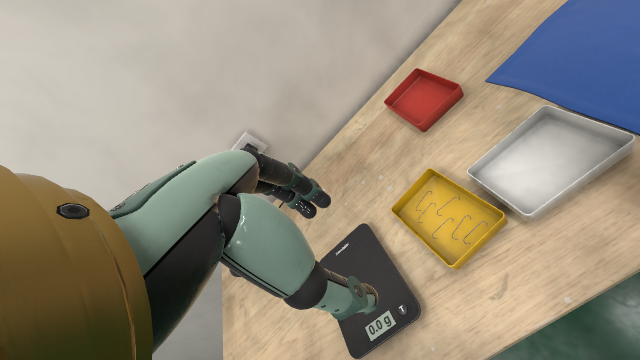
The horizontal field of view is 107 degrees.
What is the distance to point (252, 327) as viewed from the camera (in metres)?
0.690

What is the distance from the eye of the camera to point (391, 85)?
2.393 ft

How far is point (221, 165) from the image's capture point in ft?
0.290

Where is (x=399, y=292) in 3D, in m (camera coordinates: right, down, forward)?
(0.146, 0.207, 0.441)

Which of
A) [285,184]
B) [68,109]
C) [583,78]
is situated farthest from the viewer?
[68,109]

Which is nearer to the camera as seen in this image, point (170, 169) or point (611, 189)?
point (611, 189)

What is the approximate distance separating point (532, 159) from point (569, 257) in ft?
0.522

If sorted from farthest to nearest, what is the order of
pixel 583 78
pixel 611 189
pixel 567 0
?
pixel 567 0
pixel 583 78
pixel 611 189

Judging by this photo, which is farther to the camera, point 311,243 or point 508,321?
point 311,243

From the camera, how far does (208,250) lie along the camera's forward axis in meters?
0.063

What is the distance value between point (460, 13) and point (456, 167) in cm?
48.1

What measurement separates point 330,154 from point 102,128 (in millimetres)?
608

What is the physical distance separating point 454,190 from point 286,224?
18.56 inches

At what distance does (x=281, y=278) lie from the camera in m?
0.079

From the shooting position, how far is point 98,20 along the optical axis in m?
0.483

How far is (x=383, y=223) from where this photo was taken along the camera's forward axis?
546 mm

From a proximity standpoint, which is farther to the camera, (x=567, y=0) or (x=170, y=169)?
(x=170, y=169)

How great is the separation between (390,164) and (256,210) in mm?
565

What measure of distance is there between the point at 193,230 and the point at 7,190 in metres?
0.032

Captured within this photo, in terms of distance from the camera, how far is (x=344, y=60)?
0.688m

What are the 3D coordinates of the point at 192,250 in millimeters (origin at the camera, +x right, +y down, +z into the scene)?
(-31, 17, 58)

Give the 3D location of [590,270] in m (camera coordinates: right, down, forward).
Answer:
(0.351, 0.117, 0.311)

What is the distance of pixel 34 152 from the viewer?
0.580m
